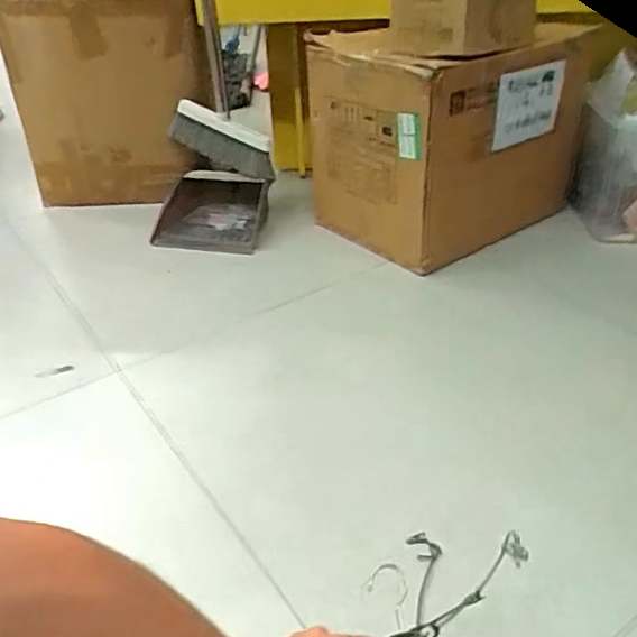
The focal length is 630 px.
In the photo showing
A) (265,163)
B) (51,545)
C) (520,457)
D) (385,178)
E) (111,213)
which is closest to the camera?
(51,545)

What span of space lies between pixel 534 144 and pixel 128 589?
1.274 meters

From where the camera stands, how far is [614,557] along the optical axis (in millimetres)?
767

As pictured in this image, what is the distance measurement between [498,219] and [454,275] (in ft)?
0.784

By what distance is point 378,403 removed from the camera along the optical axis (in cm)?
97.1

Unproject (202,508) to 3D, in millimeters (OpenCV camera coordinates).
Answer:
(-154, 252, 832)

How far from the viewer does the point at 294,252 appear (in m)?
1.412

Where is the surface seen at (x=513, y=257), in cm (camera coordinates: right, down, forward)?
(41.9, -13.2, 135.0)

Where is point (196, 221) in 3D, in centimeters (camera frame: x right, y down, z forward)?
(-29.4, -23.4, 151.5)

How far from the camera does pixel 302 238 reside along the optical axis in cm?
146.0

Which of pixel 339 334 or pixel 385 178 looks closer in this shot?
pixel 339 334

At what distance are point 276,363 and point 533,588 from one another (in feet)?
1.710

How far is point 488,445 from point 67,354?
790 mm

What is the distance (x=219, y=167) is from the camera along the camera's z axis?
1.517 meters

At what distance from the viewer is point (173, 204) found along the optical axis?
156.2 centimetres

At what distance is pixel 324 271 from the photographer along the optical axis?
4.365 feet

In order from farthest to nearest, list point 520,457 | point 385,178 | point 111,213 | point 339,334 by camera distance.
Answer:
point 111,213 → point 385,178 → point 339,334 → point 520,457

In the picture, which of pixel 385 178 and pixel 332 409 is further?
pixel 385 178

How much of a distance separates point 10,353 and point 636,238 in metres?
1.365

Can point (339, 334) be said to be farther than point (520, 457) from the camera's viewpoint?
Yes

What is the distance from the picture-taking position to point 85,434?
37.42 inches

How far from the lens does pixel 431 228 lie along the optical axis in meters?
1.397

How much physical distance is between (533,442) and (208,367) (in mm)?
528
